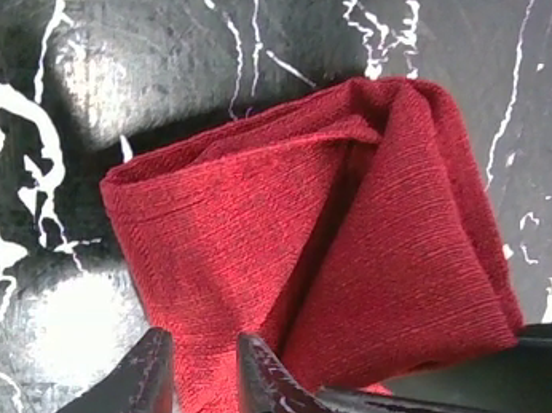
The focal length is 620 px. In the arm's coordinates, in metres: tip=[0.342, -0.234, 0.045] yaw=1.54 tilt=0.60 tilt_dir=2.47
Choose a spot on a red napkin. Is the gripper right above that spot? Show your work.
Red napkin: at (321, 225)
Going straight down, the gripper lands at: (190, 326)
Offset right in the picture ~ 0.036 m
Offset up in the picture ~ 0.023 m
Picture right, in the arm's axes = (cos(yaw), sin(yaw)) = (cos(1.54), sin(1.54)) = (0.031, 1.000)
Picture up, in the arm's axes = (-sin(yaw), cos(yaw)) = (-1.000, 0.031)
Move = offset right * picture right + offset up * picture up = 0.036 * (0.031, 1.000) + 0.023 * (-1.000, 0.031) = (-0.022, 0.037) m
Target = tip + move = (0.342, -0.234) + (-0.022, 0.037) = (0.320, -0.197) m
Distance to move = sqrt((-0.022)**2 + 0.037**2) = 0.043 m
Lined up (within 0.02 m)? 0.043 >= 0.02, so no
